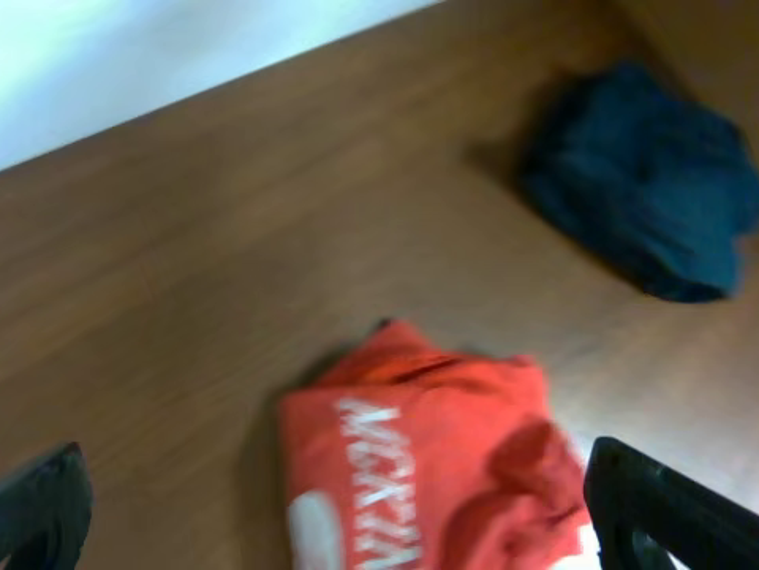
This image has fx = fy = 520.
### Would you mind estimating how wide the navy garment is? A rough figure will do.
23 centimetres

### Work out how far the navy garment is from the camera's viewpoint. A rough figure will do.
50 centimetres

